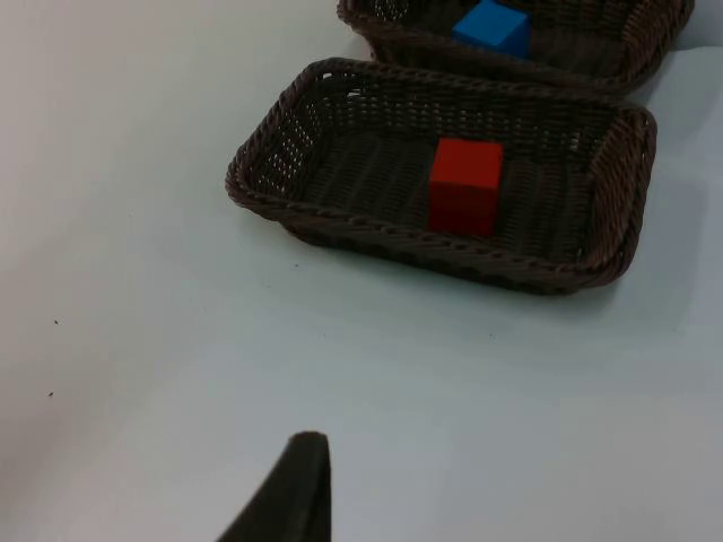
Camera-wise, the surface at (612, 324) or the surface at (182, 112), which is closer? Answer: the surface at (612, 324)
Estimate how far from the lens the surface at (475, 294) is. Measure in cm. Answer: 50.1cm
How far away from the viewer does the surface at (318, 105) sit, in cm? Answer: 59.7cm
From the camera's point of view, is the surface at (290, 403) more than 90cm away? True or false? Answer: false
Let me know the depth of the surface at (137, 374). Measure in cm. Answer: 47.7cm
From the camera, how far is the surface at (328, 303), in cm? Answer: 50.6cm
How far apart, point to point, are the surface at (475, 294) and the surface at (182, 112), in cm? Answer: 36.1cm
